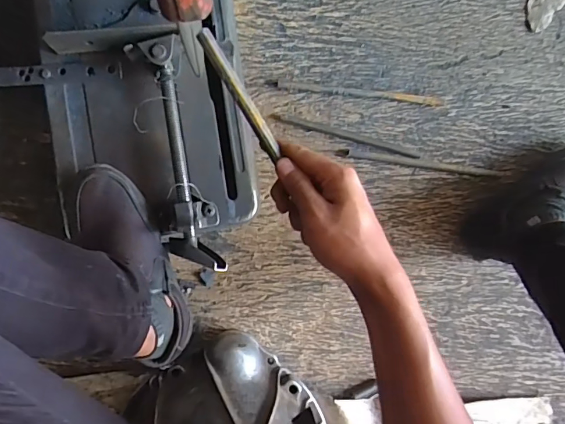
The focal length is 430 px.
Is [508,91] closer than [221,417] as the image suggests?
No

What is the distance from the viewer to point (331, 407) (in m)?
0.641

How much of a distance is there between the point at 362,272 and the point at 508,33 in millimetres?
574

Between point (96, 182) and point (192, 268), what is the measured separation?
197mm

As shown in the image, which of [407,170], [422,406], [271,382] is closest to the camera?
[422,406]

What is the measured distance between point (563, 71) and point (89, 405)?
790mm

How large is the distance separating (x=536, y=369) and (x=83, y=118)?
77.0 centimetres

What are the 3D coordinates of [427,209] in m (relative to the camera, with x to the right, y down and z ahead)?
(0.226, -0.003, 0.669)

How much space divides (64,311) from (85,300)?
0.101 ft

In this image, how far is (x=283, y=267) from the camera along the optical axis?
2.137ft

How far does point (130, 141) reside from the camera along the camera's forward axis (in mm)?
557

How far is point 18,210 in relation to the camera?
0.611 m

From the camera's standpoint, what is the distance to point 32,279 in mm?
330

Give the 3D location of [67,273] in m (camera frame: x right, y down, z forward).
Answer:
(-0.189, 0.054, 0.378)

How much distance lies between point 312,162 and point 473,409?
1.815ft

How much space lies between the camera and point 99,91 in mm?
559

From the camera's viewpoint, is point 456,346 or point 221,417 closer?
point 221,417

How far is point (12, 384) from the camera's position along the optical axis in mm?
265

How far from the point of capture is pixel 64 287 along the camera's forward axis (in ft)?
1.196

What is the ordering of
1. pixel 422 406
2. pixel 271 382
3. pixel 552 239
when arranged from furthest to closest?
pixel 271 382 → pixel 552 239 → pixel 422 406

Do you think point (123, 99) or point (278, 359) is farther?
point (278, 359)

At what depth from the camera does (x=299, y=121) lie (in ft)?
2.125

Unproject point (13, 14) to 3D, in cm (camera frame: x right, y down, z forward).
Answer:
(-36.5, -26.7, 58.3)
